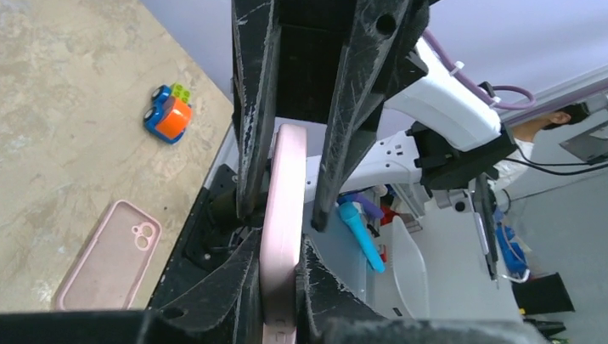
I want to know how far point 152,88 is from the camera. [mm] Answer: I'd estimate 598 mm.
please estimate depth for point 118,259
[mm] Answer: Around 443 mm.
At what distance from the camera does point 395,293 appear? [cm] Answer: Its depth is about 107.6 cm.
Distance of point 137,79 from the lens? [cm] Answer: Around 57.9 cm.
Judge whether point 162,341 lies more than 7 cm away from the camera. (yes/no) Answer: No
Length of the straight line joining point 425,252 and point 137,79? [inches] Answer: About 106.7 in.
